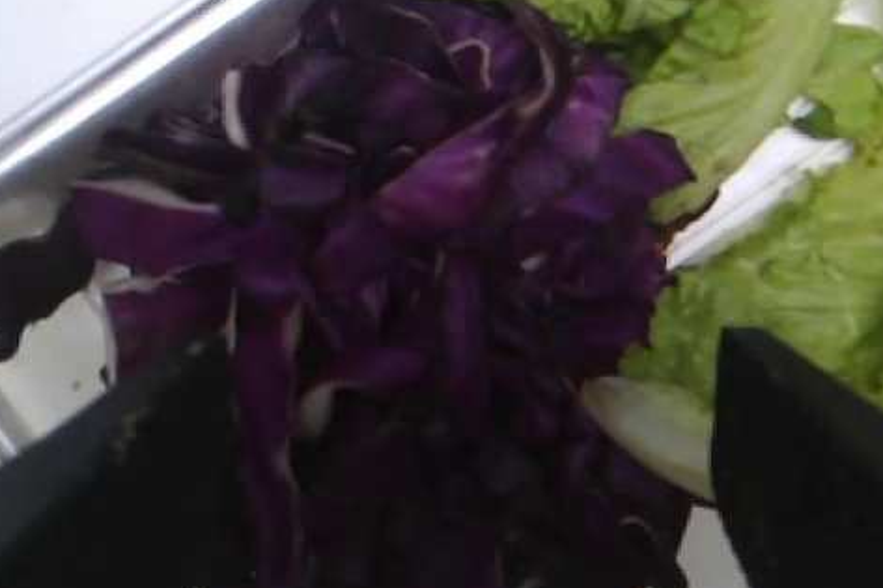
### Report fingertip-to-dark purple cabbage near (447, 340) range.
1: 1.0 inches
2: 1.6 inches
2

